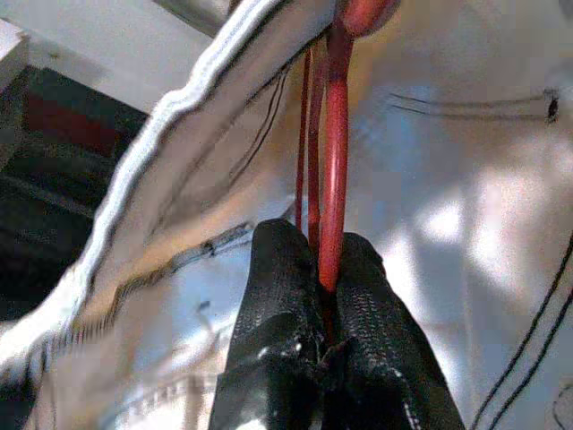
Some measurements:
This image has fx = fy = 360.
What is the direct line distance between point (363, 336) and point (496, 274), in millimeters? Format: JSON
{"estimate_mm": 121}
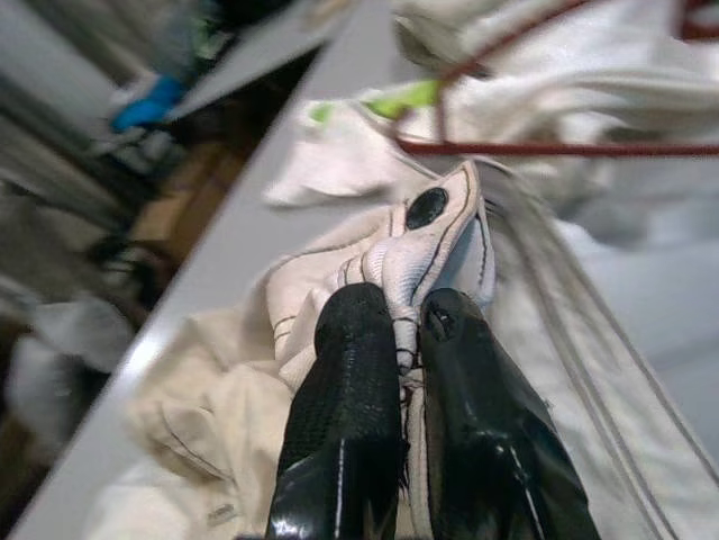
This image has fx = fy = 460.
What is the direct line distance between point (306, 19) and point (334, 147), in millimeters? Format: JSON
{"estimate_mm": 543}
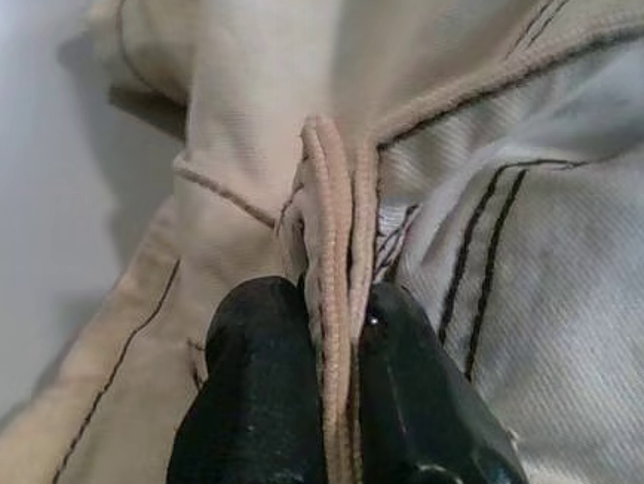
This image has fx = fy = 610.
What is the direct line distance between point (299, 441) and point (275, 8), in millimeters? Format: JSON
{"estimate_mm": 111}
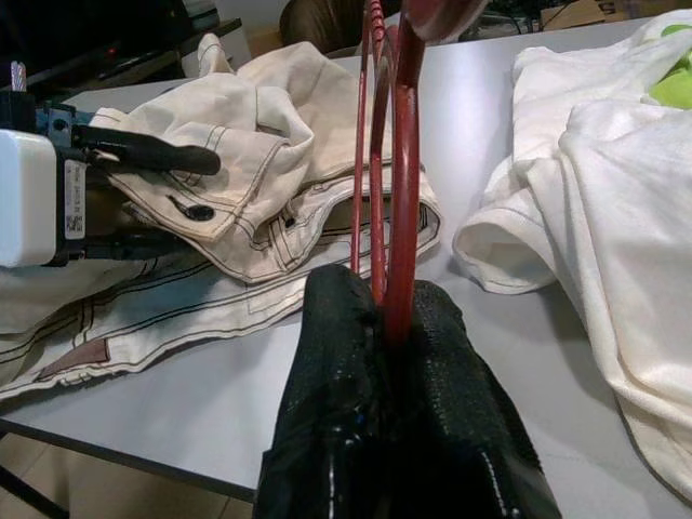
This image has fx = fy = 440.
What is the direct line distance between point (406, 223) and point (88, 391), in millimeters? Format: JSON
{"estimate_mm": 262}
